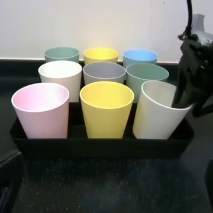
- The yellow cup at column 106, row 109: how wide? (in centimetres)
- 6.8 cm
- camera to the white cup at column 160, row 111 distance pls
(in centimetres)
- 25.4 cm
